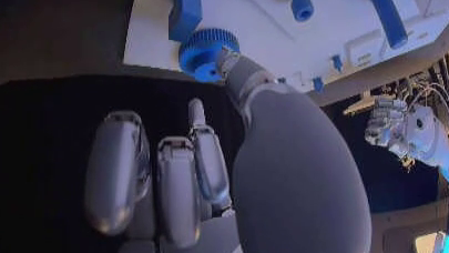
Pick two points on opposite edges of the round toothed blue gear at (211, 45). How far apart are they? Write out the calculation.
Physical size ≈ 4.3 cm
Opposite edges: (192, 74), (222, 29)
Apparent size = sqrt((222 - 192)^2 + (74 - 29)^2) = 54 px
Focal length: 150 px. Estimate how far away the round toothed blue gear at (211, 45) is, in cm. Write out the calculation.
Depth = focal length * physical size / apparent size = 150 * 4.3 / 54 = 11.9 cm
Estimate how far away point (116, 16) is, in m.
0.076
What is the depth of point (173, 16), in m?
0.072
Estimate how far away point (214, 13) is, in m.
0.097
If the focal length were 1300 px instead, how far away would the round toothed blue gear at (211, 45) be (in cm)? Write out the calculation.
Depth = focal length * physical size / apparent size = 1300 * 4.3 / 54 = 103.5 cm
